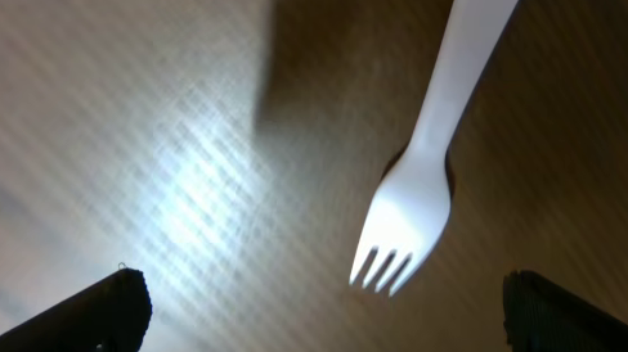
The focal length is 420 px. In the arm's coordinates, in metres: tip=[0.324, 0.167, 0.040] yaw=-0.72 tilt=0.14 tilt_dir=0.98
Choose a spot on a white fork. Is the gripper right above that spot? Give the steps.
White fork: pixel (408, 215)
Going straight down, the gripper lands at: (322, 196)
Gap right in the picture ≈ 0.029 m
Gap up in the picture ≈ -0.003 m
Picture right, in the arm's axes = (cos(yaw), sin(yaw)) = (cos(-0.72), sin(-0.72)) = (0.752, -0.659)
Picture up, in the arm's axes = (-sin(yaw), cos(yaw)) = (0.659, 0.752)
Move = gap right · picture right + gap up · picture up = 0.029 · (0.752, -0.659) + (-0.003) · (0.659, 0.752) = (0.020, -0.021) m
New position = tip + move = (0.324, 0.167) + (0.020, -0.021) = (0.344, 0.146) m
Length of the move = √(0.020² + (-0.021)²) = 0.029 m
Lined up (within 0.02 m)? 0.029 ≥ 0.02, so no
